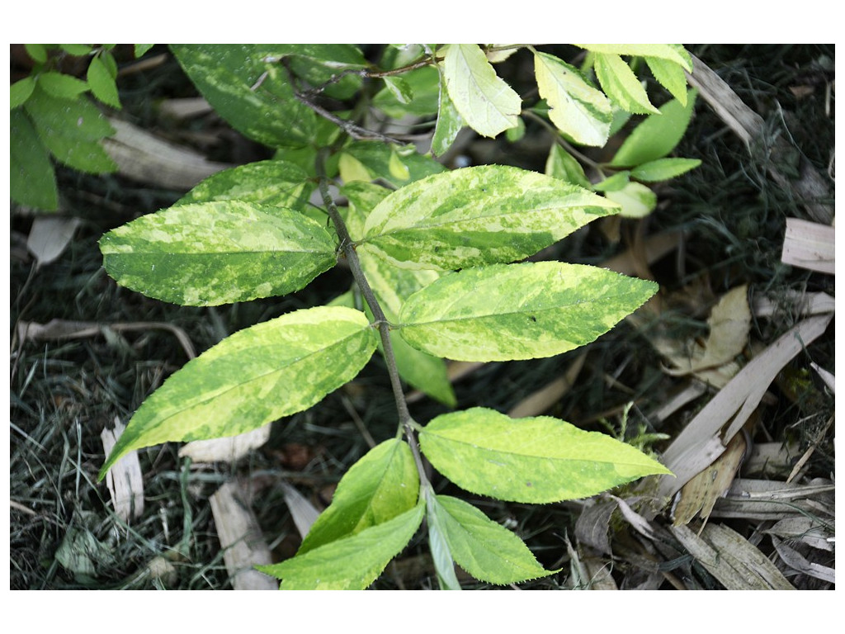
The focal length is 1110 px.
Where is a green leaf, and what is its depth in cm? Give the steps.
Position in the image: (252, 380)
Opposite edges: (100, 470), (368, 326)
Size in the image = sqrt((368 - 100)^2 + (470 - 326)^2) = 304 px
Real size: about 8.8 cm
Depth = focal length * real size / size in the image = 1110 * 8.8 / 304 = 32.1 cm
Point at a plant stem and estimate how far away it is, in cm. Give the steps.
Position in the image: (375, 310)
Opposite edges: (317, 155), (426, 480)
Size in the image = sqrt((426 - 317)^2 + (480 - 155)^2) = 343 px
Real size: about 10.8 cm
Depth = focal length * real size / size in the image = 1110 * 10.8 / 343 = 35.0 cm
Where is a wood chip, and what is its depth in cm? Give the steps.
Position in the image: (733, 406)
Opposite edges: (658, 489), (825, 314)
Size in the image = sqrt((825 - 658)^2 + (489 - 314)^2) = 242 px
Real size: about 8.7 cm
Depth = focal length * real size / size in the image = 1110 * 8.7 / 242 = 39.9 cm
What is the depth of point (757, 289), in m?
0.423
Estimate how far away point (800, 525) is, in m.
0.379
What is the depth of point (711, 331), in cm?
43.3
